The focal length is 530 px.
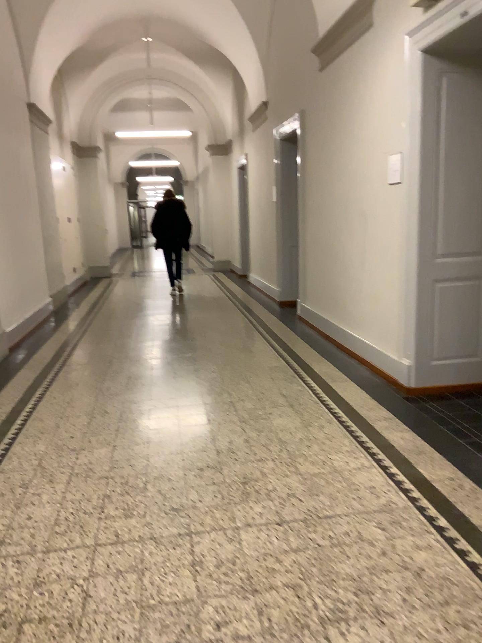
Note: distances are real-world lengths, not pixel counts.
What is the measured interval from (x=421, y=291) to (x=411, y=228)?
1.47ft

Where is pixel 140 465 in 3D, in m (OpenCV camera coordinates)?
(-0.55, 0.83, 2.94)

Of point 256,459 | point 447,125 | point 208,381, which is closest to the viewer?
point 256,459

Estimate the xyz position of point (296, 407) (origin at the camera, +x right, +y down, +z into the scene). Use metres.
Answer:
(0.39, 0.65, 3.73)

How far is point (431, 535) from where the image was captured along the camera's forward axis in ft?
7.30

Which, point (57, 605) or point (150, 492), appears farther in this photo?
point (150, 492)

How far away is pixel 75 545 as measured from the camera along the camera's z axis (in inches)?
88.0

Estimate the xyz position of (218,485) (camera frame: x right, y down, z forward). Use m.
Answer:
(-0.11, 0.86, 2.69)

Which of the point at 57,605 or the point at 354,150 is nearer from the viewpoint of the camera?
the point at 57,605

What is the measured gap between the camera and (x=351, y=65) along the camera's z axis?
4.57m

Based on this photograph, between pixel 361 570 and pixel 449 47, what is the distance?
315 centimetres

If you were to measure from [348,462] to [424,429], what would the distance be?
67 cm

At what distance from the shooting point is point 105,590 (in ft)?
6.41

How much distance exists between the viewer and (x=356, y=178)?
181 inches

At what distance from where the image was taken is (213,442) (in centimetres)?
320

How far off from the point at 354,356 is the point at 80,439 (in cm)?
256

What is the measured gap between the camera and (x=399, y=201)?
12.6 ft

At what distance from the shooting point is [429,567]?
203cm

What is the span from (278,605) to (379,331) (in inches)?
116

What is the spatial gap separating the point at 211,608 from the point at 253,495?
0.76 m

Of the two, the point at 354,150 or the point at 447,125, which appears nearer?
the point at 447,125

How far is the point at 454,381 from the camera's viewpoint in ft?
12.8

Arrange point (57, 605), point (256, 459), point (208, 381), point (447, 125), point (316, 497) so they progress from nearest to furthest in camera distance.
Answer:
point (57, 605) → point (316, 497) → point (256, 459) → point (447, 125) → point (208, 381)
